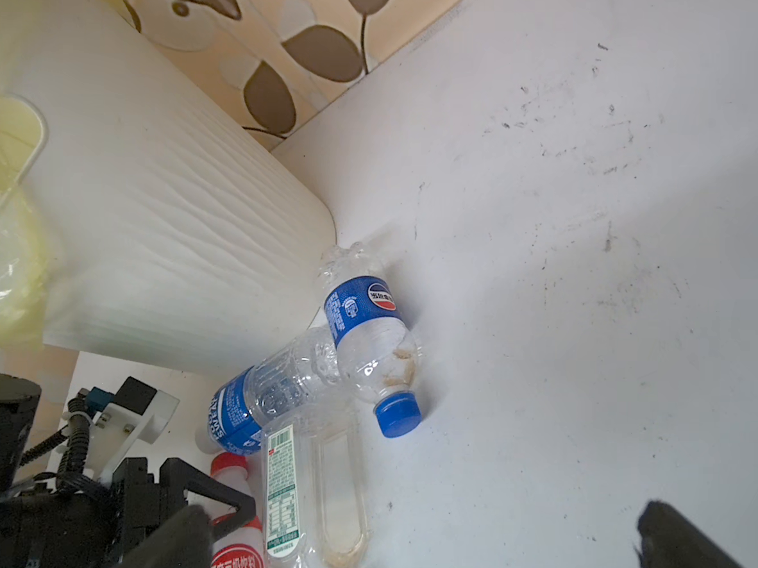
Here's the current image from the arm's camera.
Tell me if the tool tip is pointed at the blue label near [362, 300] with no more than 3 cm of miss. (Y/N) N
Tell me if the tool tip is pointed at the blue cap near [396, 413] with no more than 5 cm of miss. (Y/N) N
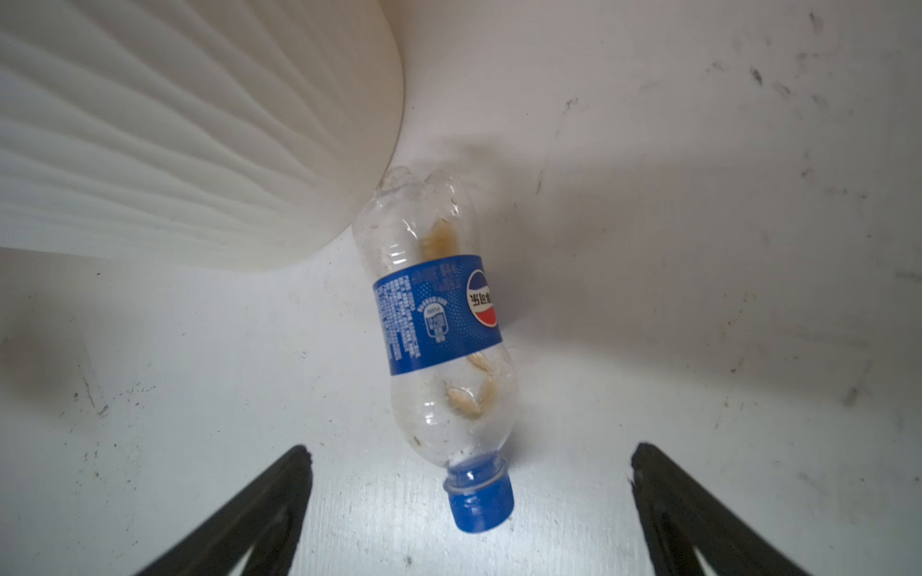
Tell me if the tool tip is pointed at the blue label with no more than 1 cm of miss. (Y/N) N
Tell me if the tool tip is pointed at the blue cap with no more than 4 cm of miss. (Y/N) N
